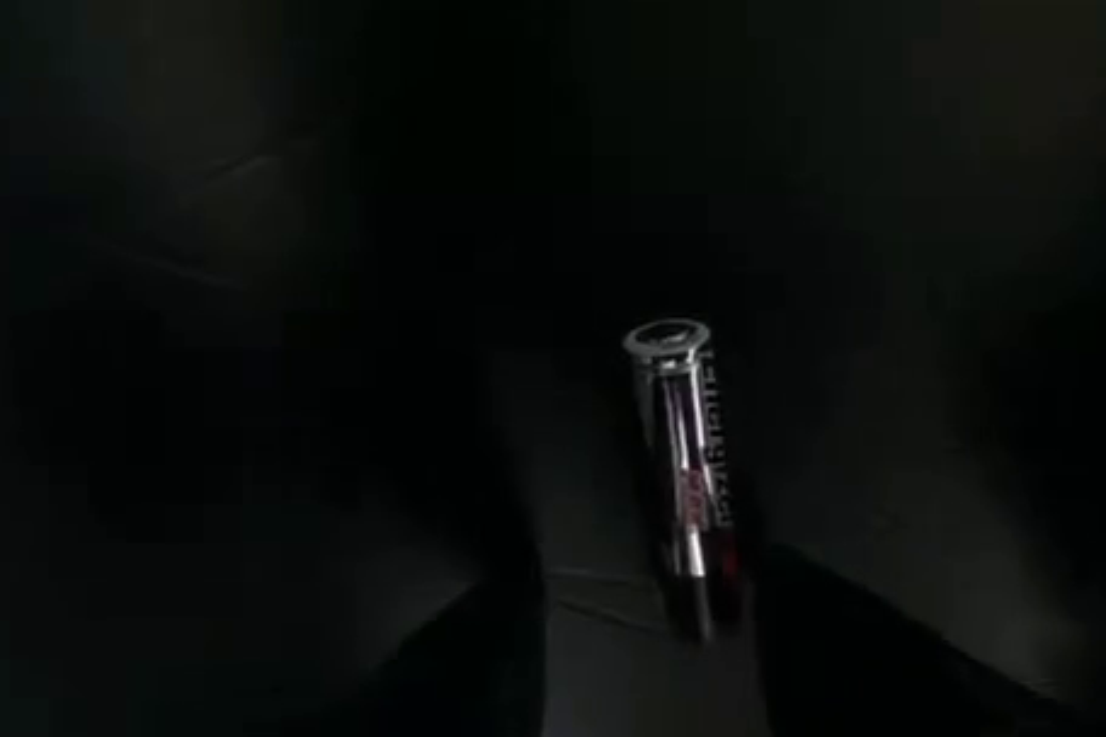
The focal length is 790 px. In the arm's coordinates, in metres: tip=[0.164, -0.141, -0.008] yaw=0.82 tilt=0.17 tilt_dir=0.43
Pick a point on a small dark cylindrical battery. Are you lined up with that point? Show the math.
Small dark cylindrical battery: pixel (690, 478)
Spot straight below the gripper: (635, 572)
Gap right in the picture ≈ 0.005 m
Gap up in the picture ≈ 0.017 m
Picture right, in the arm's axes = (cos(yaw), sin(yaw)) = (cos(0.82), sin(0.82)) = (0.682, 0.731)
Picture up, in the arm's axes = (-sin(yaw), cos(yaw)) = (-0.731, 0.682)
Move = gap right × picture right + gap up × picture up = 0.005 × (0.682, 0.731) + 0.017 × (-0.731, 0.682) = (-0.009, 0.015) m
New position = tip + move = (0.164, -0.141) + (-0.009, 0.015) = (0.155, -0.126) m
Length of the move = √((-0.009)² + 0.015²) = 0.017 m
Lined up (within 0.02 m)? 0.017 < 0.02, so yes
